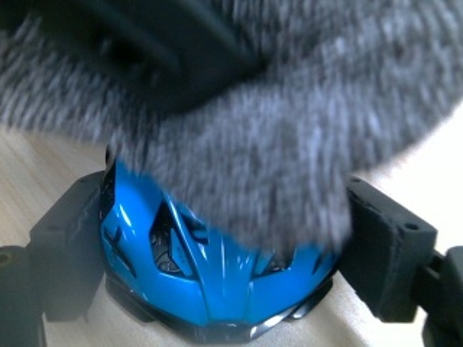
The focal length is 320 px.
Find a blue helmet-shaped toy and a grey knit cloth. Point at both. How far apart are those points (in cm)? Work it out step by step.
Blue helmet-shaped toy: pixel (219, 288), depth ≈ 6.8 cm
Grey knit cloth: pixel (372, 71), depth ≈ 5.5 cm
Difference across the image ≈ 5.0 cm
Depth difference = 6.8 − 5.5 = 1.3 cm
Straight-line distance = √(difference across the image² + depth difference²) = √(5.0² + 1.3²) = 5.2 cm
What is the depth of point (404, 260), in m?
0.06
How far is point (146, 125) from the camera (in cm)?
6.8
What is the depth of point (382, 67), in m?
0.06
